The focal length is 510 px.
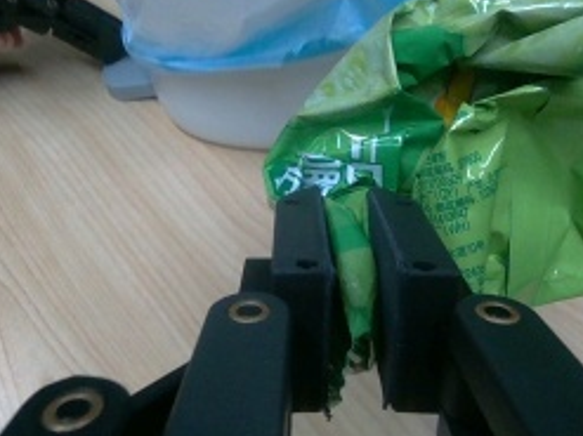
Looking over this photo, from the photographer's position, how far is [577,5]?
0.337 ft

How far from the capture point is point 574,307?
24.7cm

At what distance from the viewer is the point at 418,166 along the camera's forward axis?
11.8 cm

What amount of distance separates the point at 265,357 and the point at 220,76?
0.201 meters

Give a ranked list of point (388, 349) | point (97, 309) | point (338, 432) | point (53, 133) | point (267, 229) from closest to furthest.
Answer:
point (388, 349), point (338, 432), point (97, 309), point (267, 229), point (53, 133)

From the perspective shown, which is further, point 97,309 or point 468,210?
point 97,309

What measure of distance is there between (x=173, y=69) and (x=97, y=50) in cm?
9.4

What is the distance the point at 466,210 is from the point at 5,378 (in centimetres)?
19.6

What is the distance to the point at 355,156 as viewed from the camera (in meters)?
0.120

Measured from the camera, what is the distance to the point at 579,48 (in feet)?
0.311

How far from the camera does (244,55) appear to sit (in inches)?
8.76

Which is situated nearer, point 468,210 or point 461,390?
point 461,390

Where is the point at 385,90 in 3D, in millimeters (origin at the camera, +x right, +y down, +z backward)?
(20, -28, -111)

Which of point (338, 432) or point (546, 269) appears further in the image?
point (338, 432)

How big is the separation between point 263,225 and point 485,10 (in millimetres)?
173

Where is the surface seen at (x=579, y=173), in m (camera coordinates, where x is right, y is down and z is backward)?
(0.065, -0.010, -0.115)

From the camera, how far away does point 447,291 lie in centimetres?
7.5

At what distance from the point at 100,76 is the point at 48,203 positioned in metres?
0.105

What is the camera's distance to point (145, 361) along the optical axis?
218 millimetres

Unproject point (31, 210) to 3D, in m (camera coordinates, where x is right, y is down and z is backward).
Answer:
(-0.132, -0.004, -0.260)

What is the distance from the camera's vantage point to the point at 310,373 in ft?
0.264

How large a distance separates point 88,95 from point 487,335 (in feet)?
0.999

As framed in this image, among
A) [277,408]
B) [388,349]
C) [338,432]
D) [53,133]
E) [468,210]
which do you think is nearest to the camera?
[277,408]
